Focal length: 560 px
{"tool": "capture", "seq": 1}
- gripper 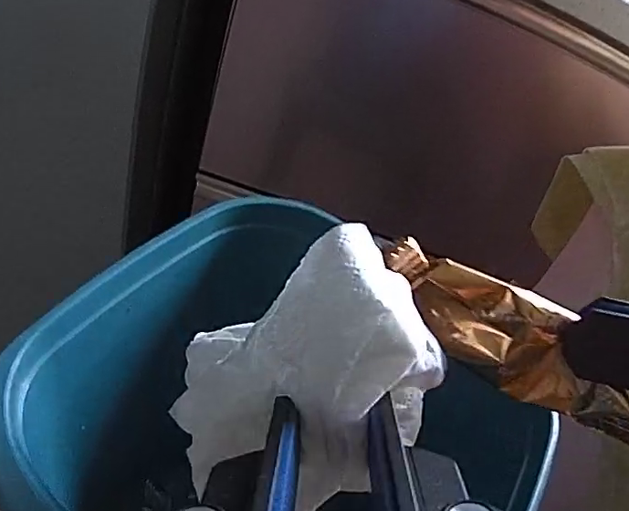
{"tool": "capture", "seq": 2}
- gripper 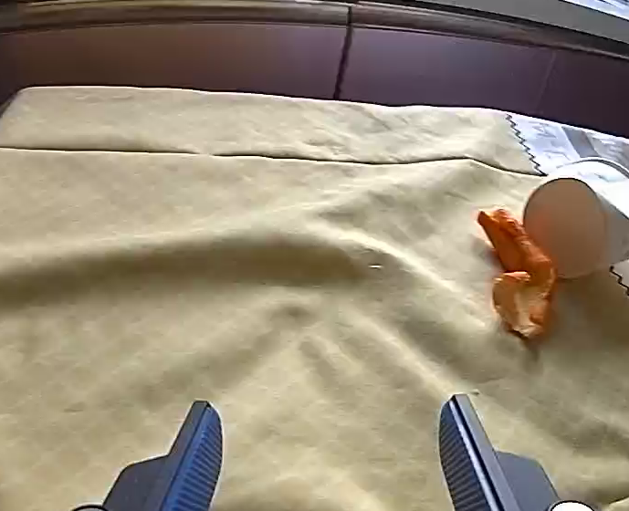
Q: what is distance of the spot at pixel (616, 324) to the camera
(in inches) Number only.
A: 10.2
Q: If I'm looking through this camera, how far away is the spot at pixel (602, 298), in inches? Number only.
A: 10.8
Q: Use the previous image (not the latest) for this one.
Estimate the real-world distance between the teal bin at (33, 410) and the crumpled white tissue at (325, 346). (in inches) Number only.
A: 5.2
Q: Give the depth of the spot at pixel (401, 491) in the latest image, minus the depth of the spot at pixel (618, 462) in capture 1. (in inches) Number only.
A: -1.4
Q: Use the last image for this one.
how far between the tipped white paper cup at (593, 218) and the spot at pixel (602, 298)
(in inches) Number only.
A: 1.9
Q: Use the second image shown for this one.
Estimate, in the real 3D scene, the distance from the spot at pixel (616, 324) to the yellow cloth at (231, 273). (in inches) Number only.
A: 7.6
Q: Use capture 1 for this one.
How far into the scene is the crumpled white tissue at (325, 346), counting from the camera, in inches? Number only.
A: 4.7
